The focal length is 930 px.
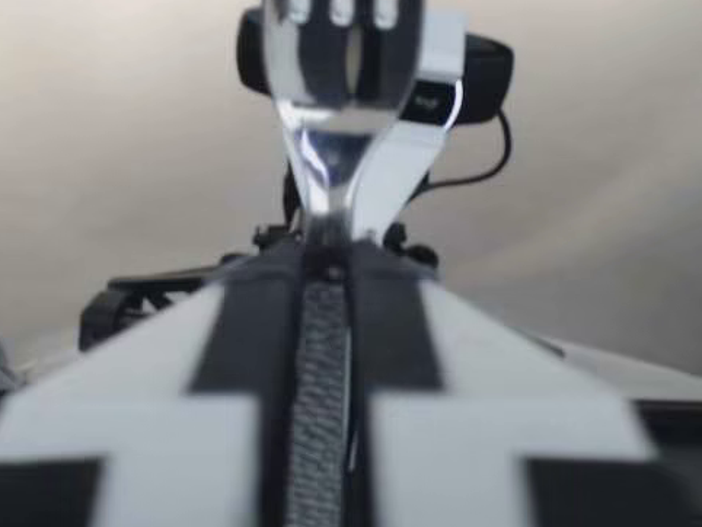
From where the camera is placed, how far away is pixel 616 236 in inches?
36.40

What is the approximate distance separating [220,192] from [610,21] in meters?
0.385

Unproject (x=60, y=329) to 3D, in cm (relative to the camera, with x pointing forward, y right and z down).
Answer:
(84.2, -26.7, 6.1)

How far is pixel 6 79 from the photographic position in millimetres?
755

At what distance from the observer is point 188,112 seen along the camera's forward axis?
80.7 centimetres

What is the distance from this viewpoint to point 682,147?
0.890 m

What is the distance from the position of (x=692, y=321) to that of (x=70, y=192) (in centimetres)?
61.4

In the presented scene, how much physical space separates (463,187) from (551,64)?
0.141 metres

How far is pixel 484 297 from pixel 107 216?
0.387 meters

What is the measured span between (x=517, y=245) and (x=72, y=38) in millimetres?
466

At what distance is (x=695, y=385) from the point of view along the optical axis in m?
0.915

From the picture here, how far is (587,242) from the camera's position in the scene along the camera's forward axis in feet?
3.048

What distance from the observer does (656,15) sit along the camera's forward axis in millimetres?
847

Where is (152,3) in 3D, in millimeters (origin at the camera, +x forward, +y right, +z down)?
(767, -165, -216)

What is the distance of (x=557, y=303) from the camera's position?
0.953m

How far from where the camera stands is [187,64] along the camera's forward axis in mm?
791

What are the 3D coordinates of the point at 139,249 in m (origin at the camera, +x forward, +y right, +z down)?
(0.839, -0.193, -0.013)

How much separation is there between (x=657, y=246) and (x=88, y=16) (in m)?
0.575
